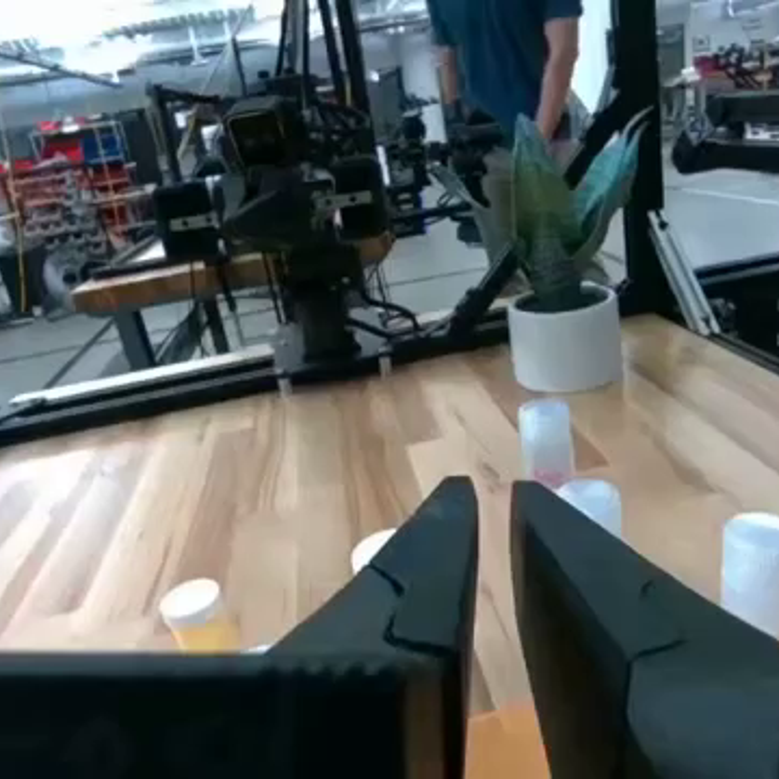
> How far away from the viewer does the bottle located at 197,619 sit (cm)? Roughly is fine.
Roughly 31 centimeters from the viewpoint.
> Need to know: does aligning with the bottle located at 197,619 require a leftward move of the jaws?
Yes.
